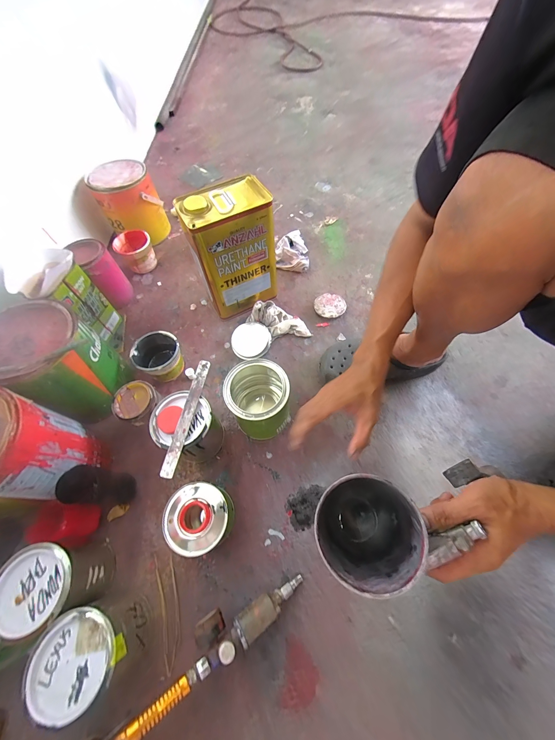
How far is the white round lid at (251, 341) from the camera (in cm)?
63.6
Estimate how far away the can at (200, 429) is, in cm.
49.4
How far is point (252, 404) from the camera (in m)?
0.448
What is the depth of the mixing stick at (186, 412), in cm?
44.7
